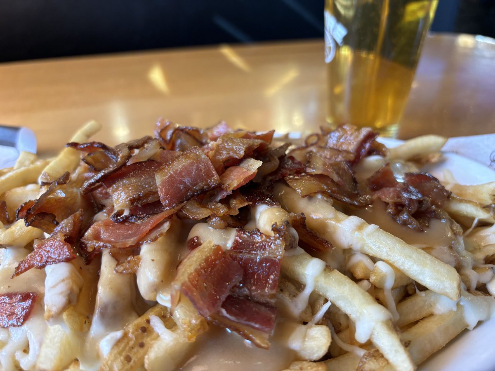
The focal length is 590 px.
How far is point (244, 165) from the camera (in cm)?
22.2
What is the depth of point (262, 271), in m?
0.195
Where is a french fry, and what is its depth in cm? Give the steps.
Pixel: (371, 242)
Edge pixels: (274, 190), (459, 287)
Size in the image = sqrt((459 - 274)^2 + (287 - 190)^2) = 209 px
True size: about 7.1 cm
Distance from the camera = focal length * true size / size in the image = 590 * 7.1 / 209 = 20.0 cm
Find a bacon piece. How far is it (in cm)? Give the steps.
Pixel: (119, 232)
Edge pixels: (81, 242), (170, 213)
Size in the image = sqrt((170 - 81)^2 + (242 - 213)^2) = 94 px
True size: about 3.3 cm
Distance from the camera = focal length * true size / size in the image = 590 * 3.3 / 94 = 20.7 cm
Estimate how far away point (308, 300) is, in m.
0.199
